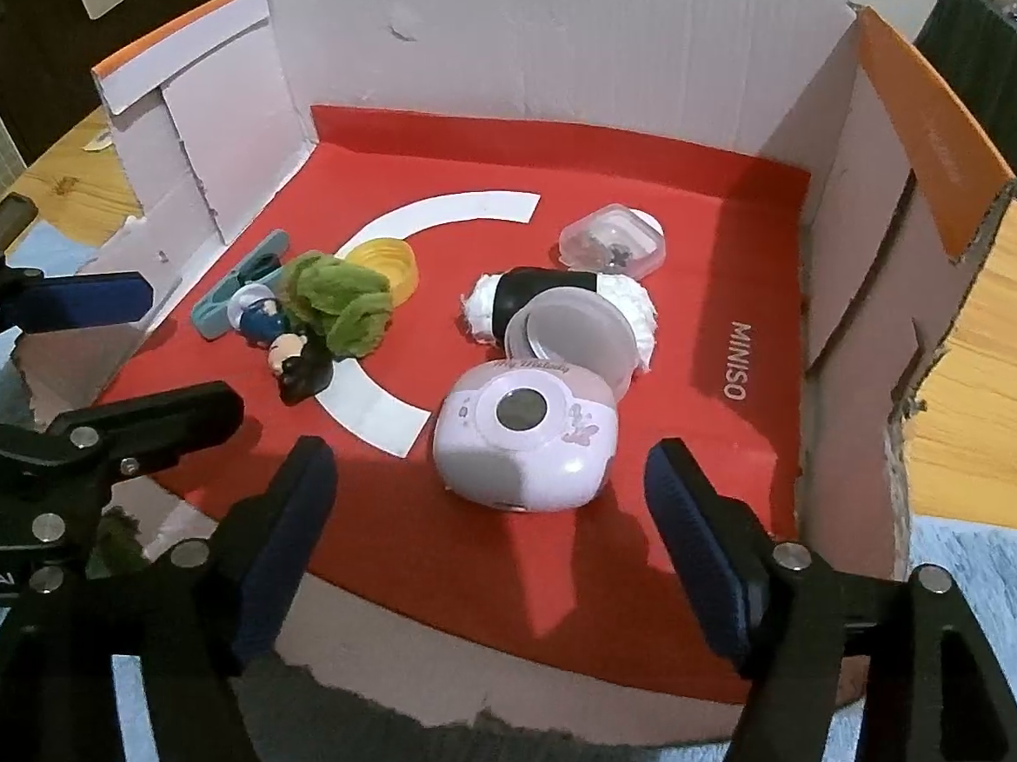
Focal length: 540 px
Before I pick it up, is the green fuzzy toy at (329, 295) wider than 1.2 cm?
yes
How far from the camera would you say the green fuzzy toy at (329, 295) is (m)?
approx. 0.170 m
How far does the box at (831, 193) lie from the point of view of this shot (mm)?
approx. 175 mm
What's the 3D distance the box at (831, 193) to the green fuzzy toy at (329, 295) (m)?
approx. 0.190 m
